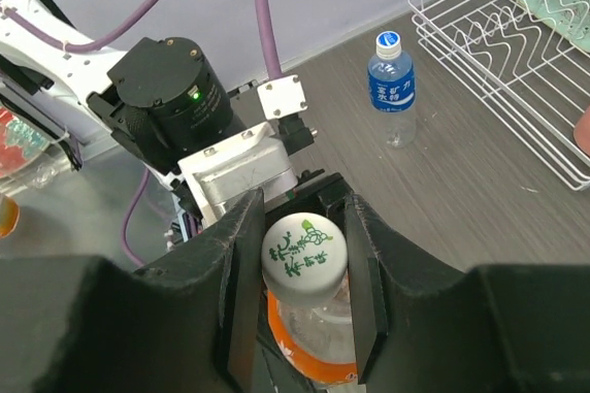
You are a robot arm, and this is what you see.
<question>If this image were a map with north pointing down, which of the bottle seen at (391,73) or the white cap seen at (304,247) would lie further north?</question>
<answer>the white cap</answer>
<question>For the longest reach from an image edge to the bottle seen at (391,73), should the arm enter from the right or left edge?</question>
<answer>left</answer>
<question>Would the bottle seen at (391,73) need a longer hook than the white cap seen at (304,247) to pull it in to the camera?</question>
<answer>yes</answer>
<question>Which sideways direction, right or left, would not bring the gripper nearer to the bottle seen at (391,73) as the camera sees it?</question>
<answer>left</answer>
